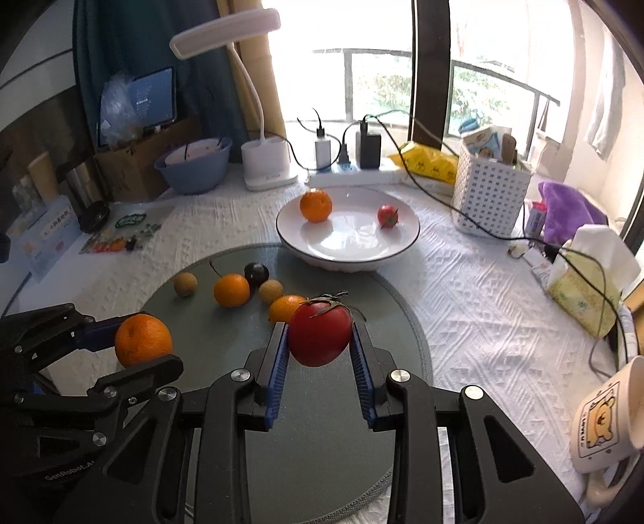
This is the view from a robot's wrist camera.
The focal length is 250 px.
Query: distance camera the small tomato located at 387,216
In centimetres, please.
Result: 30.7
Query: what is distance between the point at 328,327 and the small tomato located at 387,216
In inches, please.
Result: 9.2
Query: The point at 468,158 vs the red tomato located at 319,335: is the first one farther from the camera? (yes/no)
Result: yes
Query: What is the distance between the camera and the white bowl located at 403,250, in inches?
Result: 9.6
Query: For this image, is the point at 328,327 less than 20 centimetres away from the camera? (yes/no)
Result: yes
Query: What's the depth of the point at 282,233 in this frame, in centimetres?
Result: 28.4
